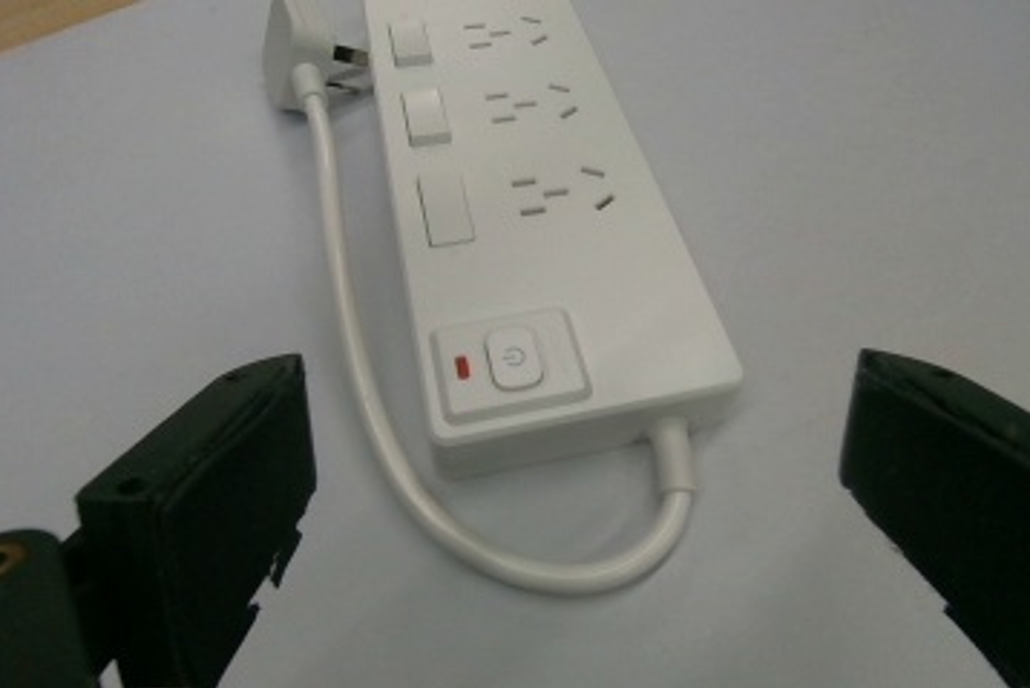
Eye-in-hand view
Question: Which way would a fan aimed from the white plug near 297,50 at the round power button near 513,358 push the air, left or right as seen by the camera? Return JSON.
Answer: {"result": "right"}

Question: Of the two ends of the x-interval covering the white plug near 297,50 and the round power button near 513,358, which, left or right, is set by the round power button near 513,358? Return JSON.
Answer: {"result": "right"}

Question: Discarding the one that sits higher in the picture, which of the white plug near 297,50 or the small red indicator near 461,372 is kept? Return JSON.
Answer: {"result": "the small red indicator"}

